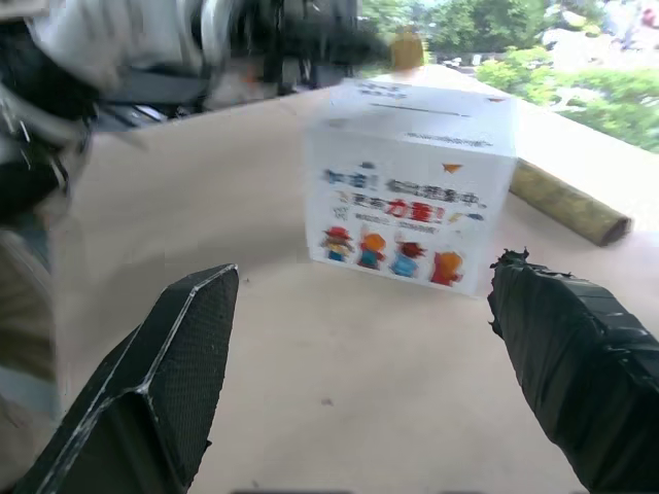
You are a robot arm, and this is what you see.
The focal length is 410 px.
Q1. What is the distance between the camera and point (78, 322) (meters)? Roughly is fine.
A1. around 0.35 m

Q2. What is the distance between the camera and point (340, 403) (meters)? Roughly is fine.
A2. around 0.29 m

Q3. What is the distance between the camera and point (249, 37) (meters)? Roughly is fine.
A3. around 0.24 m

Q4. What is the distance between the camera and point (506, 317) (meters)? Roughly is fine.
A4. around 0.09 m

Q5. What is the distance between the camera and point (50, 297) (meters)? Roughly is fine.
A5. around 0.38 m

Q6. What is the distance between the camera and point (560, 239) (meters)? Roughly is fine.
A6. around 0.40 m

